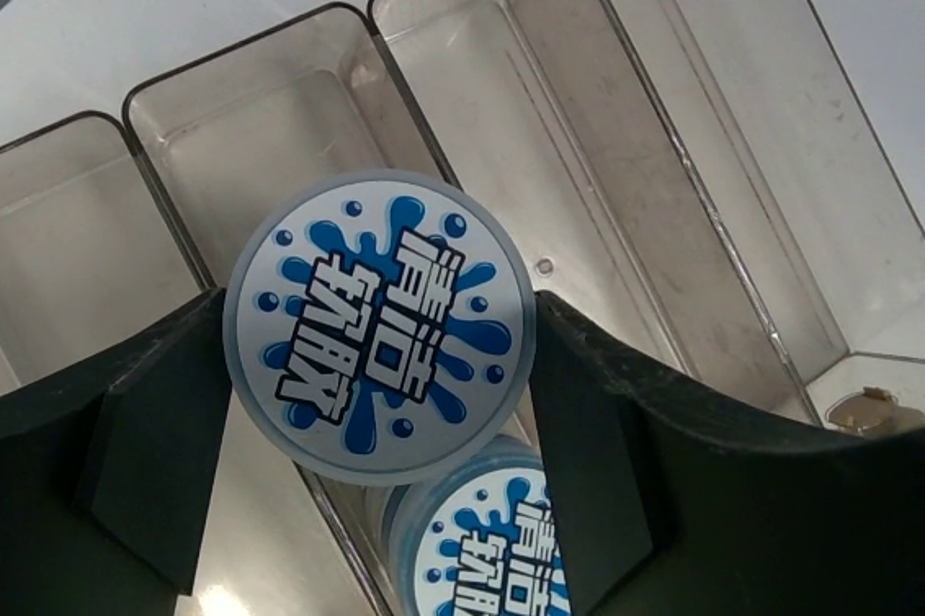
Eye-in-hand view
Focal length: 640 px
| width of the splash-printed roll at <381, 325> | 6 cm |
